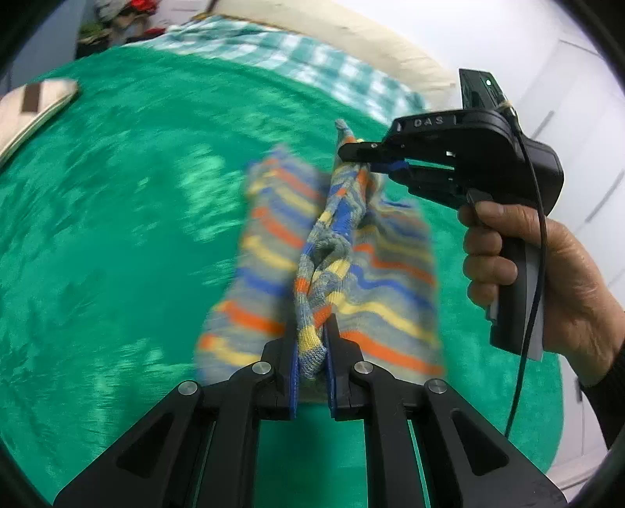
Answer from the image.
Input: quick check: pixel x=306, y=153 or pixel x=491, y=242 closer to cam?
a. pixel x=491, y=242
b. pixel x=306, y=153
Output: a
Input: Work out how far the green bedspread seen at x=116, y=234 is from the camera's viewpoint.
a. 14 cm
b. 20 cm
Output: a
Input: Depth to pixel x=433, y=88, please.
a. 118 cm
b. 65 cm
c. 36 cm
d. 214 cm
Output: a
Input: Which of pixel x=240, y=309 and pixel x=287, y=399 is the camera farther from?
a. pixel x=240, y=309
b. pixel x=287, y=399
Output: a
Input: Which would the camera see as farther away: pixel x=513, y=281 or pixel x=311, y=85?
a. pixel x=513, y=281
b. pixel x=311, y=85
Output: b
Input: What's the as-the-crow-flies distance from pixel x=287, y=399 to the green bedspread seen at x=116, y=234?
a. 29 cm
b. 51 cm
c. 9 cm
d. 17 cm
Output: d
